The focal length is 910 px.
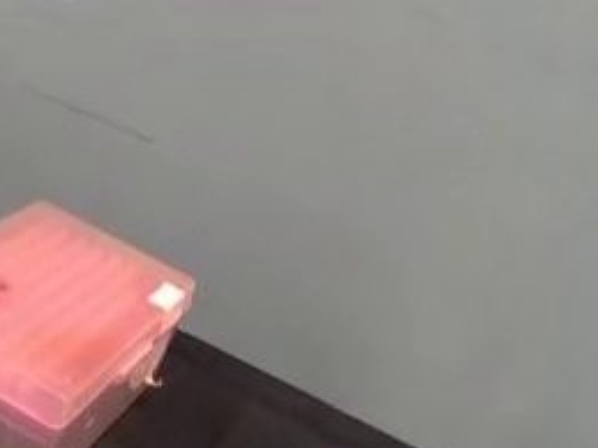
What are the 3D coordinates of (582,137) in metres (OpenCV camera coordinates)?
(0.188, -0.058, 0.641)

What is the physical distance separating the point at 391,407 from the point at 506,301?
129 millimetres

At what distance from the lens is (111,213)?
29.04 inches

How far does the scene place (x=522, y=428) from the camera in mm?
718

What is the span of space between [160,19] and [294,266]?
21.5 cm

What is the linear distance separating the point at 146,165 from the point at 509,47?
283mm

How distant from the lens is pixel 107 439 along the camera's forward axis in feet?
1.163

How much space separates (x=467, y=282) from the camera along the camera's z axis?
0.690 meters

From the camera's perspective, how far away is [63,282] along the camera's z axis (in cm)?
34.4

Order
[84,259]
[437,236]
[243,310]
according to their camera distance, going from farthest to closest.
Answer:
[243,310], [437,236], [84,259]

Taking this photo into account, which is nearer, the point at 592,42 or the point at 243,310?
the point at 592,42

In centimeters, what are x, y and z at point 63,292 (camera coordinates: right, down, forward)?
(-9.0, 2.6, 33.9)

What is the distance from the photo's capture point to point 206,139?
0.699m

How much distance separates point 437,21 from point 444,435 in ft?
1.052

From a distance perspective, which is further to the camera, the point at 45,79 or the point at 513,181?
the point at 45,79

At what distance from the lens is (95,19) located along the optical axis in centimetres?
68.7

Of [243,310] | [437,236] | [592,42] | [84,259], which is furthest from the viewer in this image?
[243,310]

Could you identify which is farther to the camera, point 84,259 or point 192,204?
point 192,204

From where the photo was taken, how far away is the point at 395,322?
0.712 metres

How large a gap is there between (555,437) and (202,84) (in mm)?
378

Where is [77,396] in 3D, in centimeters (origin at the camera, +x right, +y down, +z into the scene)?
(-7.2, 5.6, 29.0)

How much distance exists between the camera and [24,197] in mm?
750

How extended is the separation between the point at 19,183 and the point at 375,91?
0.308m
